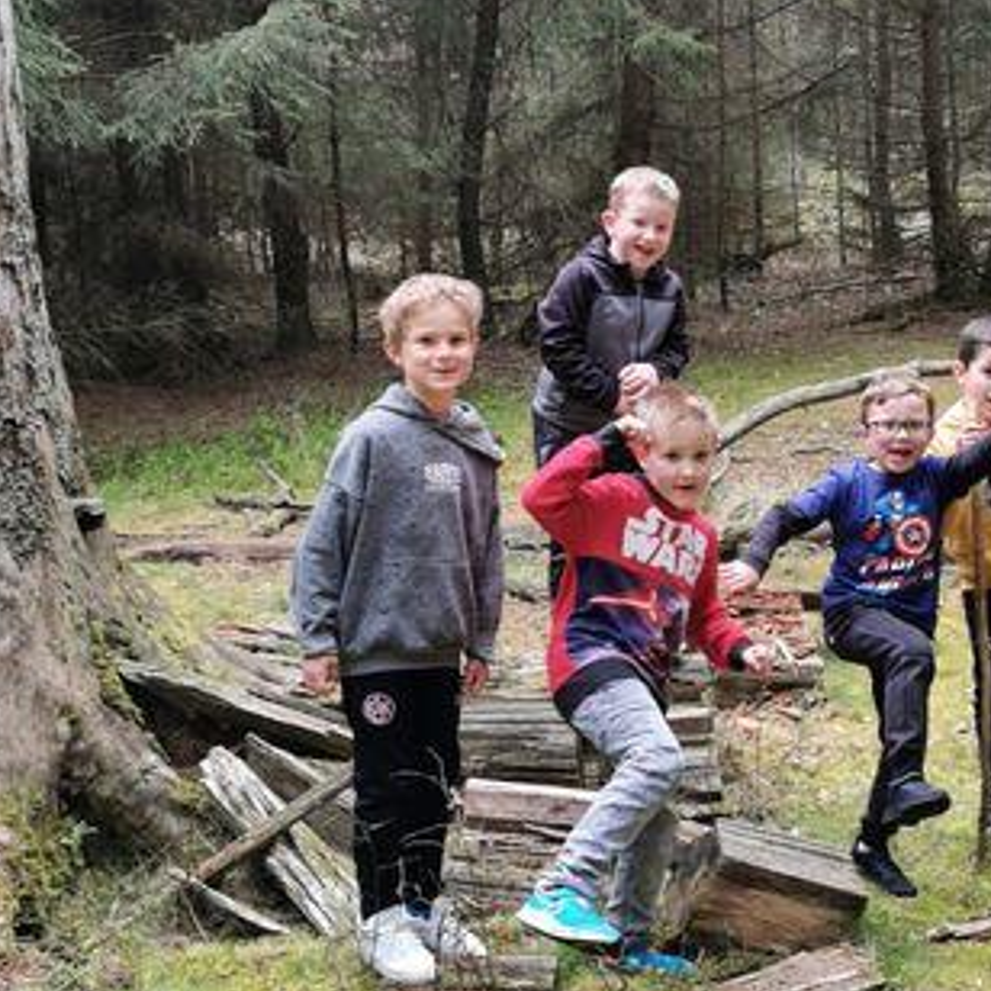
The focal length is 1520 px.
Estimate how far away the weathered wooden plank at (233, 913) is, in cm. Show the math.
Endpoints: (175, 892), (288, 937)
Actual span: about 36.4 cm
Span in pixels = sqrt((288 - 175)^2 + (937 - 892)^2) = 122 px
Depth = focal length * actual span / span in pixels = 1520 * 36.4 / 122 = 453.5 cm
